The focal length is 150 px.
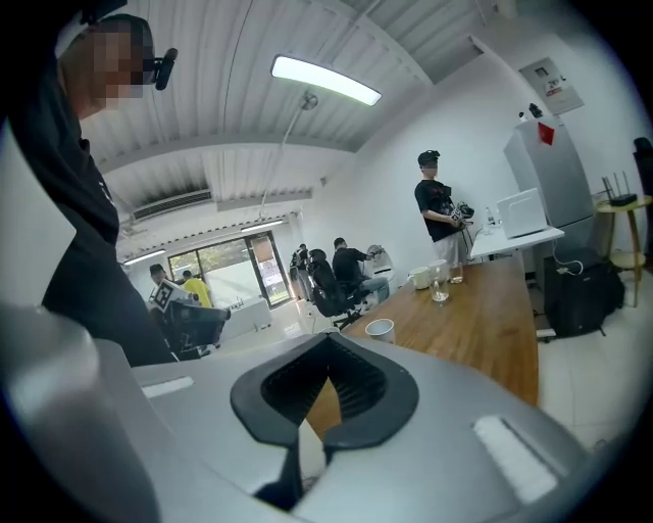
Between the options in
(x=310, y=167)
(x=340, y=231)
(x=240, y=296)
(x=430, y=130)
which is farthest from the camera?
(x=240, y=296)

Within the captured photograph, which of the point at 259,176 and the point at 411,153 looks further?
the point at 259,176

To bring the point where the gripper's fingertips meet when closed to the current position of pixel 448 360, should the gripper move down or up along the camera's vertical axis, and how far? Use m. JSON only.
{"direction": "down", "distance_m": 0.178}

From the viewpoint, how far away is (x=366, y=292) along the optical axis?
6.280ft

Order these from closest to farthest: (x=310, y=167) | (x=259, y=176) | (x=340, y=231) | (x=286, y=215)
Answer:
(x=259, y=176)
(x=310, y=167)
(x=340, y=231)
(x=286, y=215)

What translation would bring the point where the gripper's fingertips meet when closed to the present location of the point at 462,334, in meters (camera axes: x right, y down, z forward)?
(0.352, 0.151, 0.186)

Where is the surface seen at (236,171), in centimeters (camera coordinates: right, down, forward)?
(-157.1, -143.9, 221.9)

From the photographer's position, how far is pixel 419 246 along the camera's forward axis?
212.2 cm

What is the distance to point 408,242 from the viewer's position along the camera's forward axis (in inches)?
88.83

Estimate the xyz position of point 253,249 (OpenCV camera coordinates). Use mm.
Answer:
(-2412, -171, 4706)

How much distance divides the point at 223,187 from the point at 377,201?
287.2cm

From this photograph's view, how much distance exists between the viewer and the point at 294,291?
4851mm

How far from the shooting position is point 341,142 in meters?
2.477

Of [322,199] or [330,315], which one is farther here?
[322,199]

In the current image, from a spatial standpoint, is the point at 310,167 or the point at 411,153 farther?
the point at 310,167

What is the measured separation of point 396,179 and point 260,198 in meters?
2.944

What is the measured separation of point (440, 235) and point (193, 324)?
1.730m

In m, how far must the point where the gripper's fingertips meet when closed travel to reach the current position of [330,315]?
1.789

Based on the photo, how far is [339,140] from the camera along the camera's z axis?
2404mm

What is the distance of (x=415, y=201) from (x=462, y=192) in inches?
26.22

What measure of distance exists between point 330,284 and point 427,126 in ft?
8.210

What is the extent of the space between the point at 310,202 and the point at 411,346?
437.5 centimetres

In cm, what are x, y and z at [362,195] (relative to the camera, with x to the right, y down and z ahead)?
(66.2, -112.9, 278.0)

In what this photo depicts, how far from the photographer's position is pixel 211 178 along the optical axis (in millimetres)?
2087

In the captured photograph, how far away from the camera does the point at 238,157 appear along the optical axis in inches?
76.90

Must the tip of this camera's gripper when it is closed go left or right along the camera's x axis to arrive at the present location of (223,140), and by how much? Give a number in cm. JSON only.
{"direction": "left", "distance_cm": 128.1}

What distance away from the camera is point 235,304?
363.0 cm
